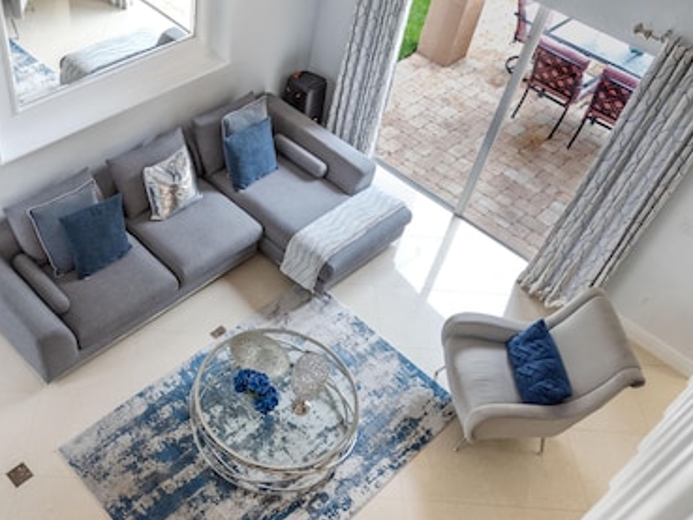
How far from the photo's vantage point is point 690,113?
15.4 feet

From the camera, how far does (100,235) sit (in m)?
4.68

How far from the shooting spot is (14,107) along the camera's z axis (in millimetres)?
4275

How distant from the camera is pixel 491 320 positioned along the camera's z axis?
4881 mm

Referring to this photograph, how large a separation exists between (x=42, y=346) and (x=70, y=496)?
0.91 metres

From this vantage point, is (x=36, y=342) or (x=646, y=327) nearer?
(x=36, y=342)

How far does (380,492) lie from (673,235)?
2.67 meters

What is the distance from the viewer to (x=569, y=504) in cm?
466

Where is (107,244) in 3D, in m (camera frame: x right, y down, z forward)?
(-1.63, -0.10, 4.74)

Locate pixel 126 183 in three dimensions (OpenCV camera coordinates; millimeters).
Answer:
(-1603, -564, 5084)

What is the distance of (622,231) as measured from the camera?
5.28m

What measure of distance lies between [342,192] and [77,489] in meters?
3.02

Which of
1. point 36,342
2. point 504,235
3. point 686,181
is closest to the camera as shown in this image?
point 36,342

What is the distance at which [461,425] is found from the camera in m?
4.82

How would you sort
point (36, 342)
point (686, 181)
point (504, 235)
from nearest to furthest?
1. point (36, 342)
2. point (686, 181)
3. point (504, 235)

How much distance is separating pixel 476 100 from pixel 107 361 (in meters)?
4.47

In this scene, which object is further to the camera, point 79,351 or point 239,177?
point 239,177

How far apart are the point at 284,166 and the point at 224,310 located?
1.40 metres

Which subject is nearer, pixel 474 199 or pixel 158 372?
pixel 158 372

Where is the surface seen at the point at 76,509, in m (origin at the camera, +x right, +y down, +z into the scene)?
(-1.58, 1.46, 3.98)

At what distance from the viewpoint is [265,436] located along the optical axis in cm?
423

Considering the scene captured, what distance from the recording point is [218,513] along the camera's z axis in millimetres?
4147

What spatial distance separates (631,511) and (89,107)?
4.41m
